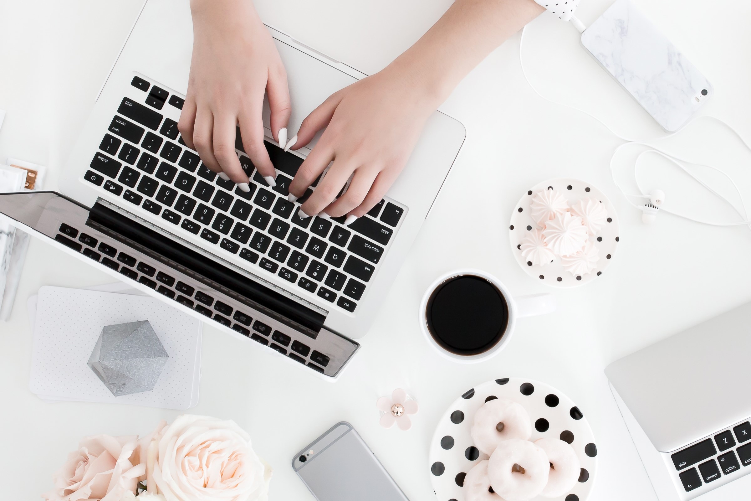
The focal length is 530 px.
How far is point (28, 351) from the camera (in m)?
0.55
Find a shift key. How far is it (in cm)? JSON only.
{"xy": [140, 113], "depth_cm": 48.6}
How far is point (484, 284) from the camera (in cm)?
49.4
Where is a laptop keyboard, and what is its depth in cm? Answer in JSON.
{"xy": [237, 212], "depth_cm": 48.3}
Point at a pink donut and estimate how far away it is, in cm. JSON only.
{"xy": [499, 424], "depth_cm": 51.5}
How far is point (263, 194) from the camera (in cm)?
48.3
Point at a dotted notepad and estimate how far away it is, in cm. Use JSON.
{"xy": [81, 334], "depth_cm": 55.6}
